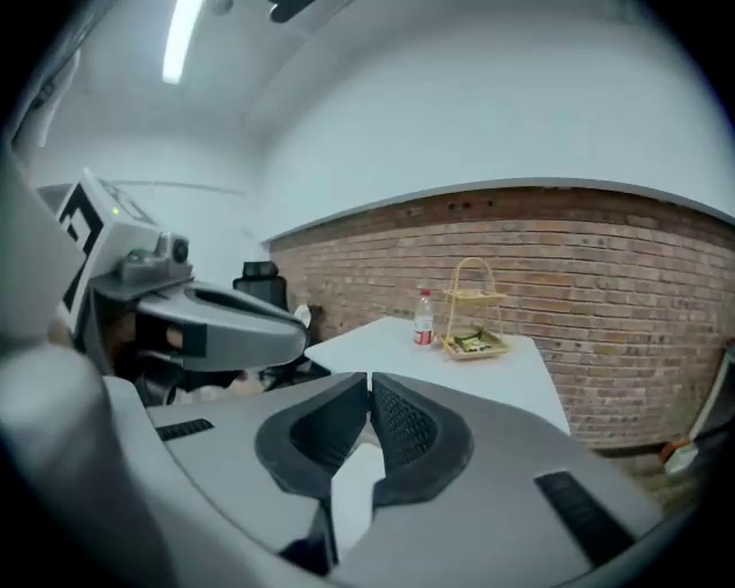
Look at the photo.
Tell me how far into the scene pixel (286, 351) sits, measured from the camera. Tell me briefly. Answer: 10.9 centimetres.
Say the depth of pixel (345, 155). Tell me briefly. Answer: The depth is 101.4 centimetres.
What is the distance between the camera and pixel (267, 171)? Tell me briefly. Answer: 184.7 centimetres or so.
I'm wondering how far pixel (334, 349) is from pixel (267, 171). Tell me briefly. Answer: Looks like 251.2 centimetres.
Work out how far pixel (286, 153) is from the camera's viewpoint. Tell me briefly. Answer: It's 151.2 centimetres away.
